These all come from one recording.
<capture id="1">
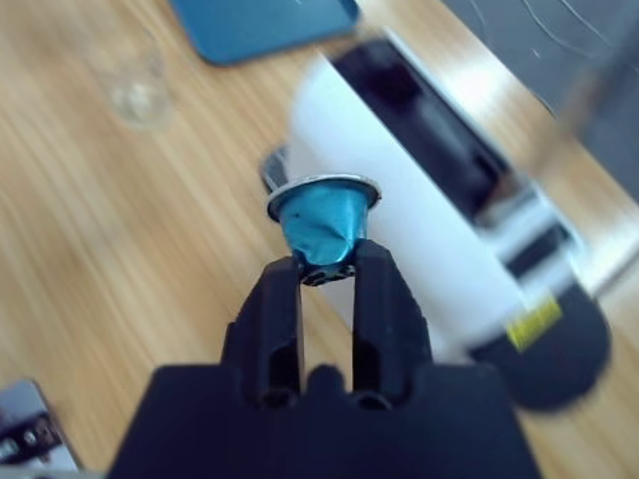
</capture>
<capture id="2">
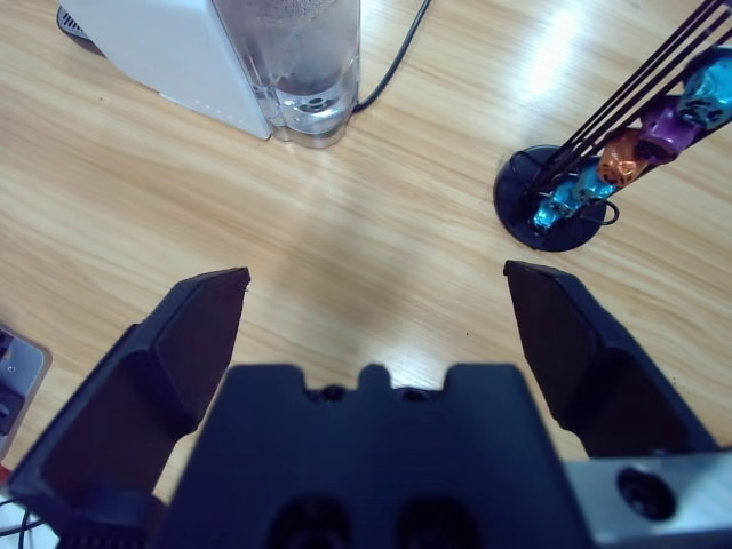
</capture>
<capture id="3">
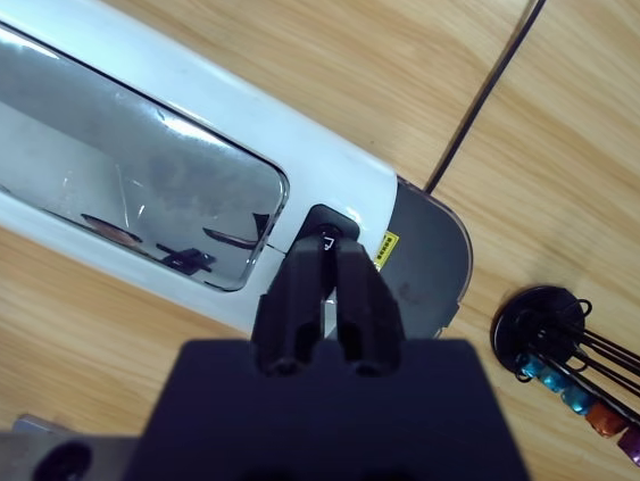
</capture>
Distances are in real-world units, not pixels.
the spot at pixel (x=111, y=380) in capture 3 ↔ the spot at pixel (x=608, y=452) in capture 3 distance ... 0.629 m
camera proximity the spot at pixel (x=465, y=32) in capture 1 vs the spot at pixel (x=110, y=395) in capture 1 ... The spot at pixel (x=110, y=395) in capture 1
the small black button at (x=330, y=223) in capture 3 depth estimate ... 0.121 m
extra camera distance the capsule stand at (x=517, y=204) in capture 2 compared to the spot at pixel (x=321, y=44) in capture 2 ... 0.106 m
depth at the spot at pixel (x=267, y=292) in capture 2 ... 0.319 m
